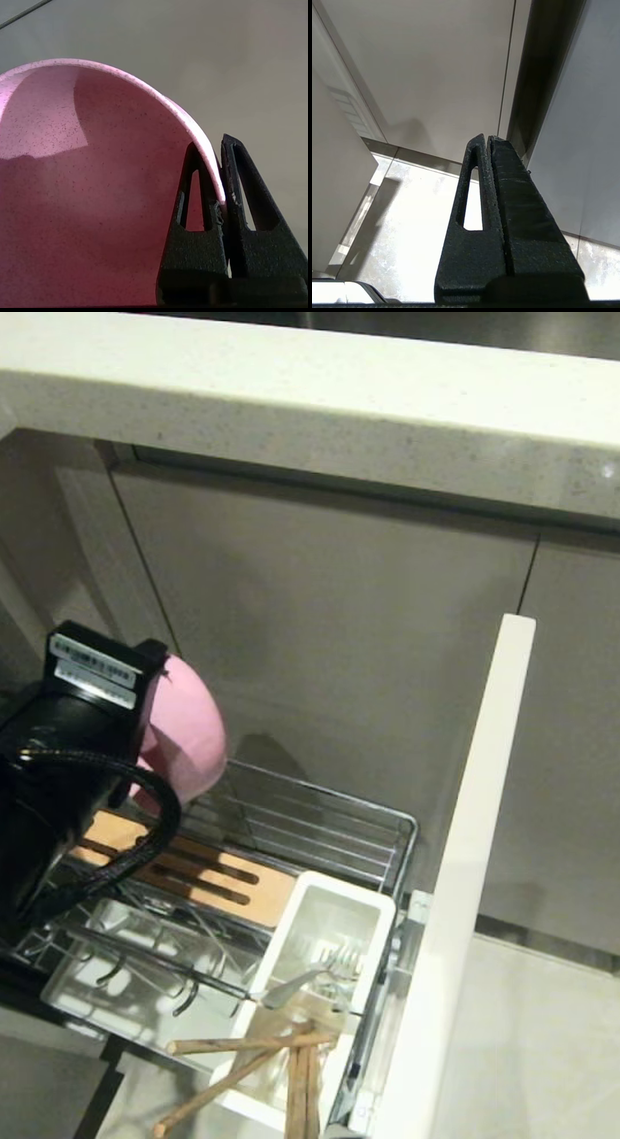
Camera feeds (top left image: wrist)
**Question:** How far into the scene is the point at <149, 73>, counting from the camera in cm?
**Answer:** 25.2 cm.

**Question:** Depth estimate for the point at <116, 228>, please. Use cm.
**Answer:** 18.2 cm.

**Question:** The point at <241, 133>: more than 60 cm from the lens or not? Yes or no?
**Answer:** No.

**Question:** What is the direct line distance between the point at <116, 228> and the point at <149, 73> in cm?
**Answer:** 14.0 cm.

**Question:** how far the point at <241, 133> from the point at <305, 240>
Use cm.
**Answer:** 16.0 cm.

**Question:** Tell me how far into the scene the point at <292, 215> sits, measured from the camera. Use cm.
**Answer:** 28.2 cm.

